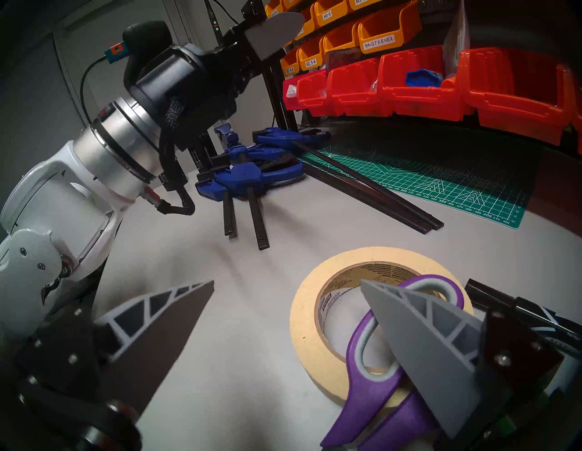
is point x=95, y=51 behind point x=317, y=73 depth-wise
Write 1 for yes and 0 for no. Answer: 1
How far does point x=209, y=104 lie from the point of view of this shot? Tell me briefly. Answer: Approximately 17.7 cm.
In terms of depth, which comes first from the camera: point x=328, y=223 or point x=107, y=128? Tell me briefly. Answer: Going with point x=107, y=128.
